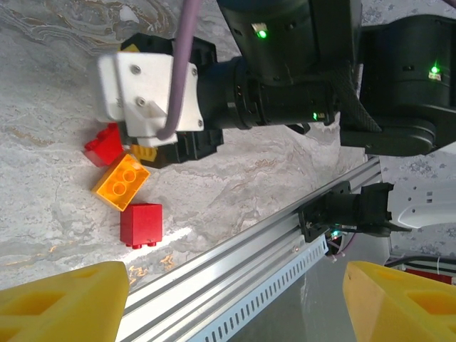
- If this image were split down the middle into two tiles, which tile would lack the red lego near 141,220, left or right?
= right
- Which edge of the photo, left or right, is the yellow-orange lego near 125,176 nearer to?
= left
